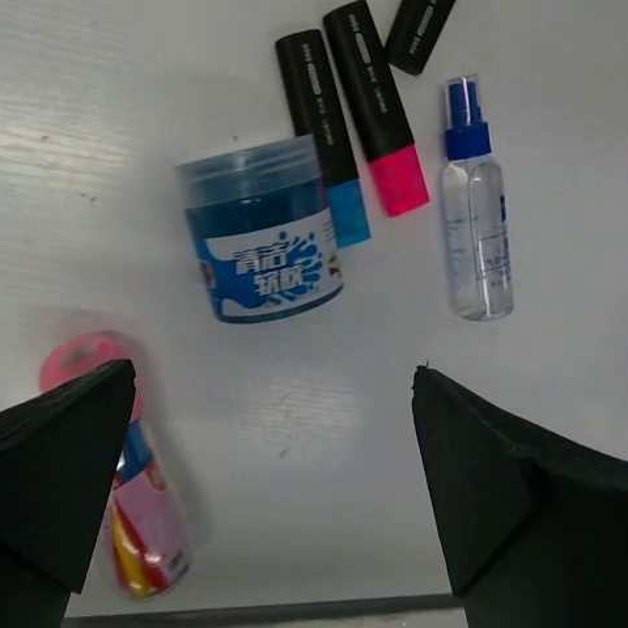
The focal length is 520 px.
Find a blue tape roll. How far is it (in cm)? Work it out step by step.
Position in the image: (261, 250)
Edges: (243, 148), (280, 317)
Apparent span = √((280 - 243)² + (317 - 148)²) = 173 px
Physical span ≈ 6.9 cm
Depth = focal length · physical span / apparent span = 520 · 6.9 / 173 = 20.7 cm
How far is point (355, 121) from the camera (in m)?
0.26
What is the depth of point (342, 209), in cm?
26.3
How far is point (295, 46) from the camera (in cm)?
24.0
